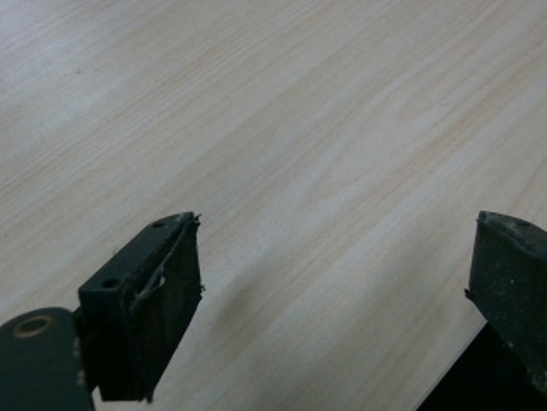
**Question:** How far is the surface at (x=317, y=283) away from the surface at (x=130, y=168)?
A) 82 millimetres B) 176 millimetres C) 38 millimetres
**Answer:** A

**Question:** How far is the surface at (x=534, y=237) away from the surface at (x=247, y=177)?
A) 212 millimetres B) 321 millimetres C) 139 millimetres D) 92 millimetres
**Answer:** D

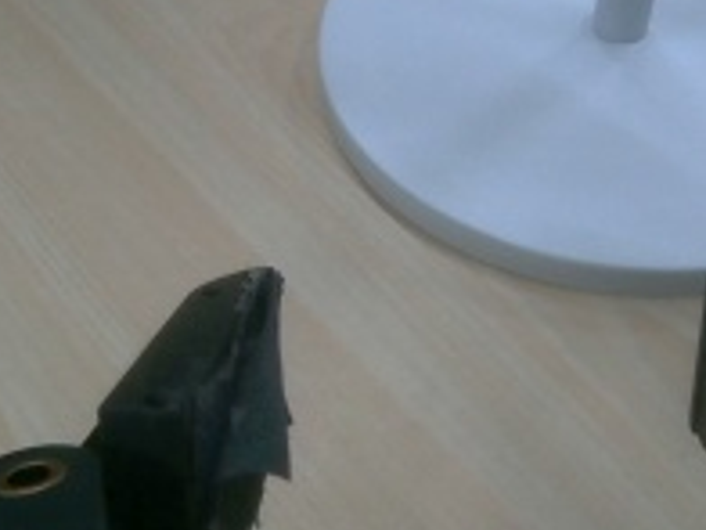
**Question:** How far is the surface at (x=221, y=337) away from the surface at (x=282, y=63)?
A) 113 millimetres B) 31 millimetres C) 59 millimetres D) 217 millimetres
**Answer:** D

**Question:** How far is the surface at (x=358, y=261) away from the surface at (x=556, y=59)?
A) 50 millimetres B) 70 millimetres C) 100 millimetres D) 35 millimetres
**Answer:** C

